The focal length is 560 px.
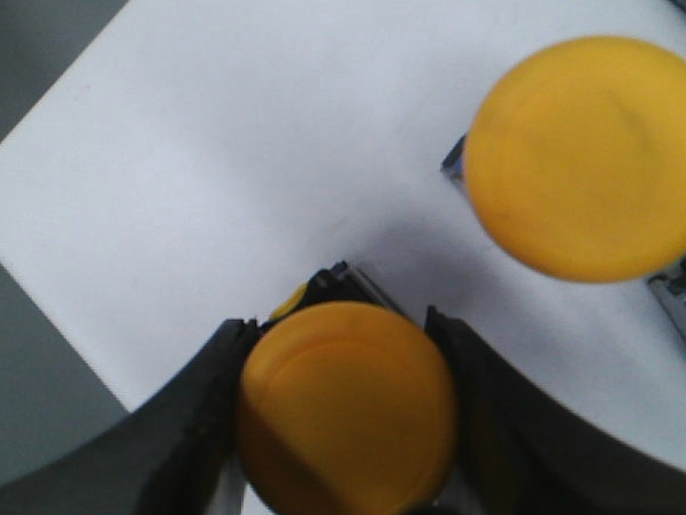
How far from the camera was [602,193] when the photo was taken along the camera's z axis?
0.278 ft

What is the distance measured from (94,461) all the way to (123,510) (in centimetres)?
1.5

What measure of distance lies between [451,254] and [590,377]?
2.03 inches

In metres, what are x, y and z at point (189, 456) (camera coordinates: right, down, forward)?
(-0.019, 0.025, 0.073)

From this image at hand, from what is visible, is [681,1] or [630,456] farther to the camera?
[681,1]

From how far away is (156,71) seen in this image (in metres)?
0.170

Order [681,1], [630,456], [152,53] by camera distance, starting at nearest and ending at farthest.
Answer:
[630,456] → [681,1] → [152,53]

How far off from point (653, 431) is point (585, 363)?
26 mm

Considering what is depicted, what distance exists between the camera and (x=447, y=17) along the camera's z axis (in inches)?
6.09

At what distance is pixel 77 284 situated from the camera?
18.5cm

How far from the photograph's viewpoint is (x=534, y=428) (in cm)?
7.9

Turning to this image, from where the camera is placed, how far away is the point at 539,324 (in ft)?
0.535

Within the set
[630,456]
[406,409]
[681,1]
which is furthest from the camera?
[681,1]

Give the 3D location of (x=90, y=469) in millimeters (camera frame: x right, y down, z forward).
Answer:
(-29, 24, 67)

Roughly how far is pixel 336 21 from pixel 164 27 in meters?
0.053

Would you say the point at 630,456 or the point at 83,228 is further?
the point at 83,228

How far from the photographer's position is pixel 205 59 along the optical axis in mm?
167

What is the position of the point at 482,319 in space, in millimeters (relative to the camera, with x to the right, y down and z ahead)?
(40, 18, 166)

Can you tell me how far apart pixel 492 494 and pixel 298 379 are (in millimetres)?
34

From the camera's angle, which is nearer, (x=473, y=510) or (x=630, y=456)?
(x=630, y=456)

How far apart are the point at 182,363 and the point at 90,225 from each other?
5.3 centimetres

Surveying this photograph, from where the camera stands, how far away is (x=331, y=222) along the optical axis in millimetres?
168

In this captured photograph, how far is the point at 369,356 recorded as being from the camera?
0.311 feet
